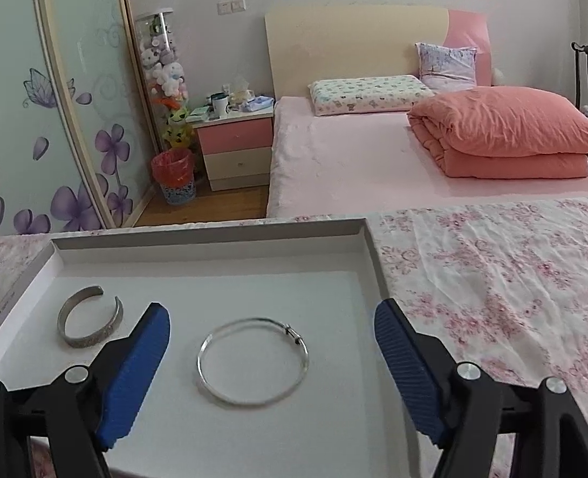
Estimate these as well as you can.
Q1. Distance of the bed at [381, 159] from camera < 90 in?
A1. Yes.

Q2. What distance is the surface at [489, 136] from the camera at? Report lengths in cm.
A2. 88.4 cm.

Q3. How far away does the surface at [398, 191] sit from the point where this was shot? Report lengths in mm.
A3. 985 mm.

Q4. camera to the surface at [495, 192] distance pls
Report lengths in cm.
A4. 91.9 cm.

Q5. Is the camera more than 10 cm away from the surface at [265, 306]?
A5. Yes.

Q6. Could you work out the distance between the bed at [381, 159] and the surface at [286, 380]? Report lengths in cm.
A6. 108.6 cm.

